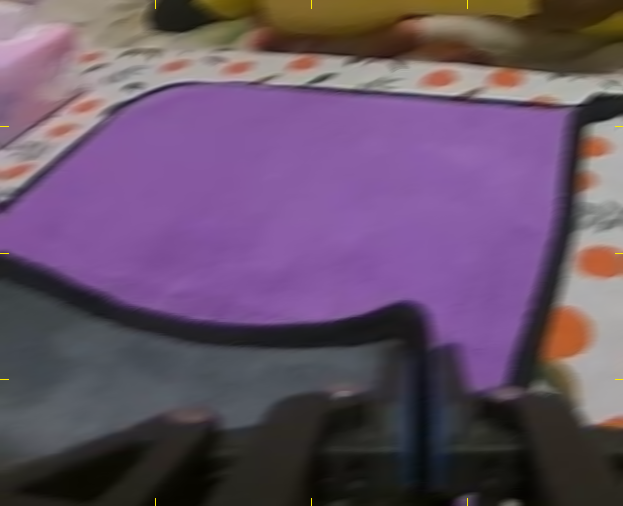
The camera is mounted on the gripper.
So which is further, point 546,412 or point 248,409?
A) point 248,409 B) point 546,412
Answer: A
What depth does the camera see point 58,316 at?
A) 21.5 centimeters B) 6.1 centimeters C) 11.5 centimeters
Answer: A
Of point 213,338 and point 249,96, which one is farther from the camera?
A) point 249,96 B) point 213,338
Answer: A
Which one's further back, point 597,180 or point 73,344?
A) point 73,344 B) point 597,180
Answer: B
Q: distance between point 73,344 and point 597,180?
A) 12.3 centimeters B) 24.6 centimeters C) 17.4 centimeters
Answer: B
